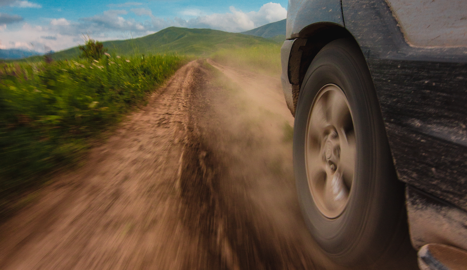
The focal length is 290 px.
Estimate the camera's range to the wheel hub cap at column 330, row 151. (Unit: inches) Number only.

41.1

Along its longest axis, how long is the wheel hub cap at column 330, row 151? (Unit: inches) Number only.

18.8

